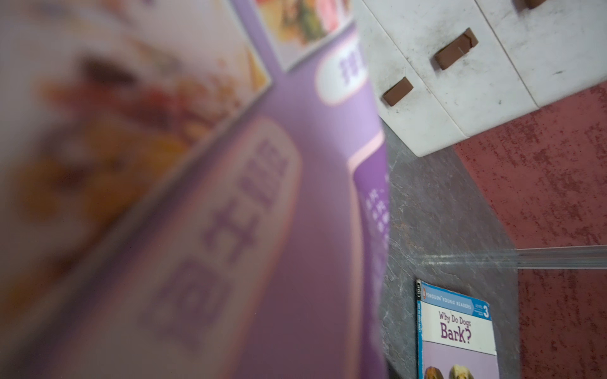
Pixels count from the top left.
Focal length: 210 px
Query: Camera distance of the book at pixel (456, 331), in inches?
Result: 11.4
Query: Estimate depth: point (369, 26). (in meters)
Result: 0.270
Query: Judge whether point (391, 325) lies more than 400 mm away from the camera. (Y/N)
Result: N
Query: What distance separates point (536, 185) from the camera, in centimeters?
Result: 46.3
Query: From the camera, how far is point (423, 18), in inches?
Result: 9.6
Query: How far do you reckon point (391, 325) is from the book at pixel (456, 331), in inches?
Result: 4.8
